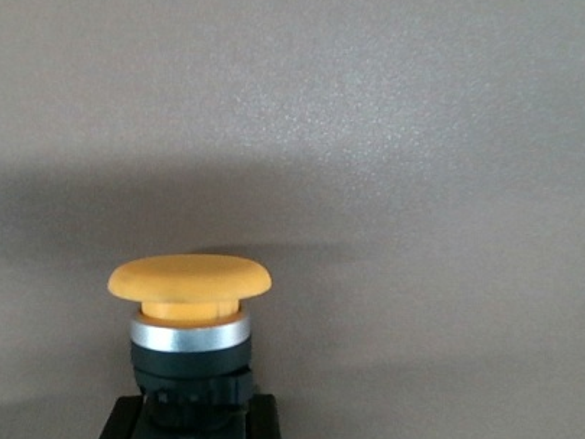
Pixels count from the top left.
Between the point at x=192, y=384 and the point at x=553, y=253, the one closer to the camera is the point at x=192, y=384.
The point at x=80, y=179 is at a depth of 6.1 inches.
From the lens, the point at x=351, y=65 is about 6.3 inches away.
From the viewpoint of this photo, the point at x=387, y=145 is 6.4 inches away.
